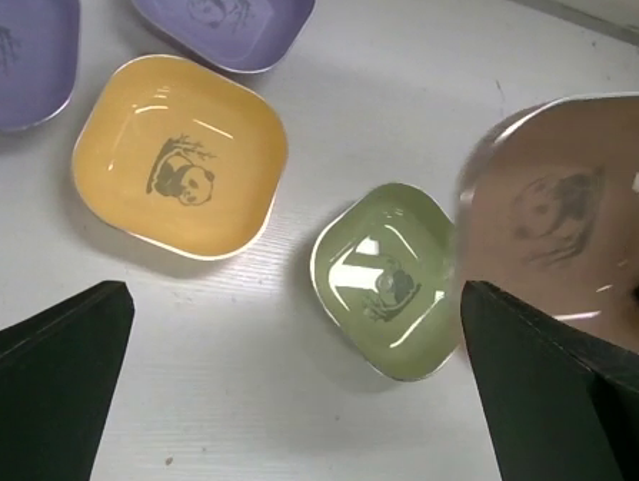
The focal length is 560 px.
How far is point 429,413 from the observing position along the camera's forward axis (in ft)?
1.52

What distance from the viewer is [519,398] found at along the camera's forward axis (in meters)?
0.11

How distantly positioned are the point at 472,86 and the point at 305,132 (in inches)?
7.95

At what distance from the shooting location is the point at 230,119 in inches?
17.35

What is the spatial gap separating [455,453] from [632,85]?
50.1 cm

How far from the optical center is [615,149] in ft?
0.91

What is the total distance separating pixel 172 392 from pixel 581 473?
1.123 ft

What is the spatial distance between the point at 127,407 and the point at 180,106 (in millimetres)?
222

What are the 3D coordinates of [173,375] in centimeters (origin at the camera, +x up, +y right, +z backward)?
(-9.5, -10.2, -39.2)

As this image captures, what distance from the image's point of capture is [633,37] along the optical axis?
2.308 ft

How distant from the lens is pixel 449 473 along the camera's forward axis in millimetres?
457

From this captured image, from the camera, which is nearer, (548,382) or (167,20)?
(548,382)

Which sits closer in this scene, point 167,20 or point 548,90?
point 167,20

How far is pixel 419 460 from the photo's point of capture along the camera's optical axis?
0.45 meters

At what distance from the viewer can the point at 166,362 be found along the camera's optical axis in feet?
1.29

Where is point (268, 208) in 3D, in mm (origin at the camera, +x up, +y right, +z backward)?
(24, -38, -414)
